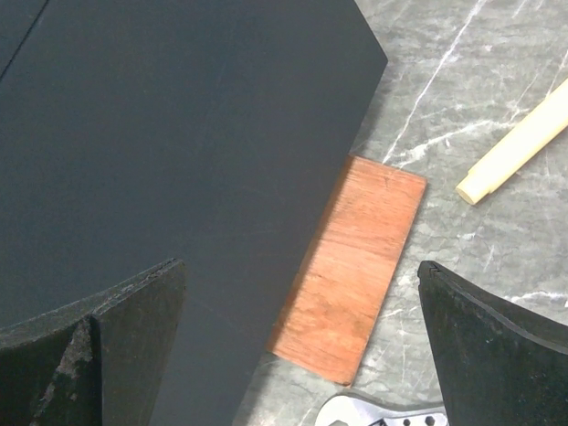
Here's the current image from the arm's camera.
Query: I'm aiming for the wooden board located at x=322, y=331: left or right from here?
Result: Right.
Query: In gripper-forward terms, how far away is the wooden board from the tips? A rough figure will do.
Result: About 3 in.
